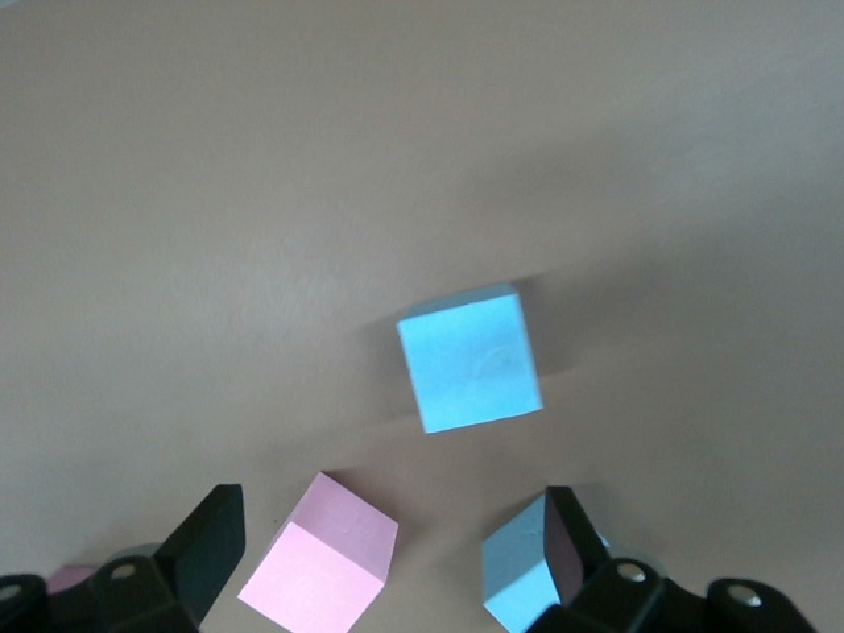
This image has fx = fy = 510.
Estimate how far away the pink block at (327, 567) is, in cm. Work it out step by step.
Actual size ≈ 6.3 cm
Edge pixels: (278, 534), (374, 598)
Size in pixels = sqrt((374 - 278)^2 + (598 - 534)^2) = 115 px
Depth = focal length * actual size / size in pixels = 510 * 6.3 / 115 = 27.9 cm
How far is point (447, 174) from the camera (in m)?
0.296
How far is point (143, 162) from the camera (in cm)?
30.9
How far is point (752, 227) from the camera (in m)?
0.287
